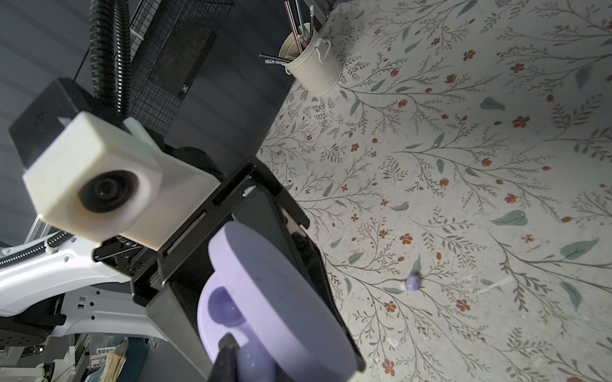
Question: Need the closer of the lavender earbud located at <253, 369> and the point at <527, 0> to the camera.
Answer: Pretty sure it's the lavender earbud located at <253, 369>.

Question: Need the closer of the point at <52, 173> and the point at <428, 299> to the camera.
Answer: Pretty sure it's the point at <52, 173>.

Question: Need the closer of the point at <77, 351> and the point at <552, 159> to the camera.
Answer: Pretty sure it's the point at <552, 159>.

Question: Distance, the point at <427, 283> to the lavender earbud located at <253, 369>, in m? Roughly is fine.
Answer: They're about 0.38 m apart.

